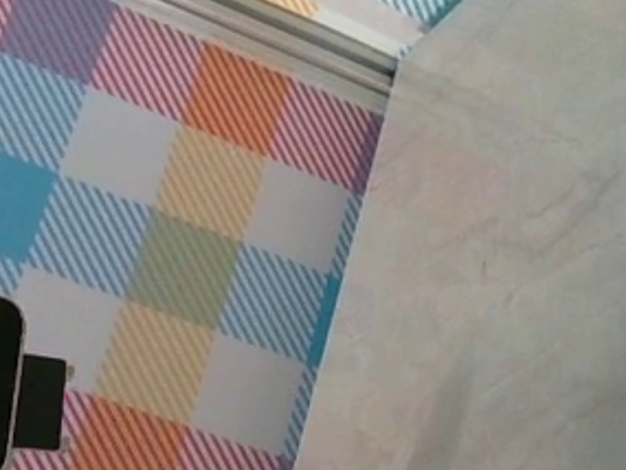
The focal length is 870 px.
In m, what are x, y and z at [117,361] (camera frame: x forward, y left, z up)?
(0.710, 0.165, -0.106)

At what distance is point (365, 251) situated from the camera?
2.295 ft

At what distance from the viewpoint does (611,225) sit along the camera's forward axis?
418mm

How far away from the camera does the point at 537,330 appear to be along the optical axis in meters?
0.44

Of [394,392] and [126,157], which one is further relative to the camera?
[126,157]

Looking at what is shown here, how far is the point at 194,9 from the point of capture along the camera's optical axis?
80.9 cm

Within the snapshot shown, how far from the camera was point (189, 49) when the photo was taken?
0.82 m

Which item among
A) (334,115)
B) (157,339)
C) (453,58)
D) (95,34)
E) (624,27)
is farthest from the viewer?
(334,115)

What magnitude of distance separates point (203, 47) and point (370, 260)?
280mm

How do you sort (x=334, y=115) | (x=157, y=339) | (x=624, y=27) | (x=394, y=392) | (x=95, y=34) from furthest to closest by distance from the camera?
(x=334, y=115), (x=95, y=34), (x=157, y=339), (x=394, y=392), (x=624, y=27)

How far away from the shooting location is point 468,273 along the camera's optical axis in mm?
525

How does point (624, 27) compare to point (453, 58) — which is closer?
point (624, 27)

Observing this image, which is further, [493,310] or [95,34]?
[95,34]

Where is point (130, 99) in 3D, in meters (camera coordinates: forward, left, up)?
(0.781, 0.165, 0.121)

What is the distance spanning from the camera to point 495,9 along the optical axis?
0.65 m

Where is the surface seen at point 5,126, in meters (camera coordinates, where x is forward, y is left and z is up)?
(0.730, 0.264, 0.094)

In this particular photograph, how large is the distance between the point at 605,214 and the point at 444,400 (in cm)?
13.5

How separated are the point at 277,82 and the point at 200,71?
0.246ft

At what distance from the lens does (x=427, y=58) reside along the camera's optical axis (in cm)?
73.5

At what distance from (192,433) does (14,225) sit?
0.763 feet

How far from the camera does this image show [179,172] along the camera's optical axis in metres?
0.78

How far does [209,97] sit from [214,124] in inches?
1.02

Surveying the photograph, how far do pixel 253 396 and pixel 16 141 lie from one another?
301 millimetres
